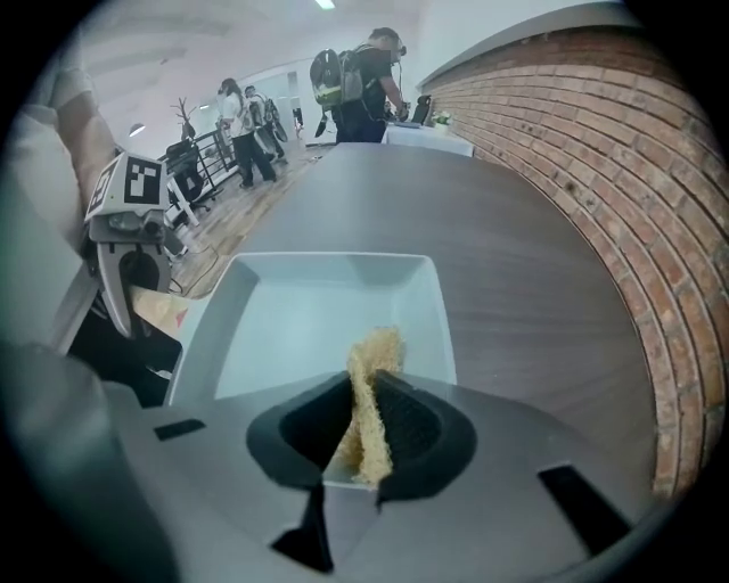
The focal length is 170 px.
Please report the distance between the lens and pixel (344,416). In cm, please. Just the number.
9.1
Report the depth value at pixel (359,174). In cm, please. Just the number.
35.9
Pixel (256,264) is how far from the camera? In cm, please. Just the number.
17.0
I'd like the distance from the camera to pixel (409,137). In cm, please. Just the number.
90.4
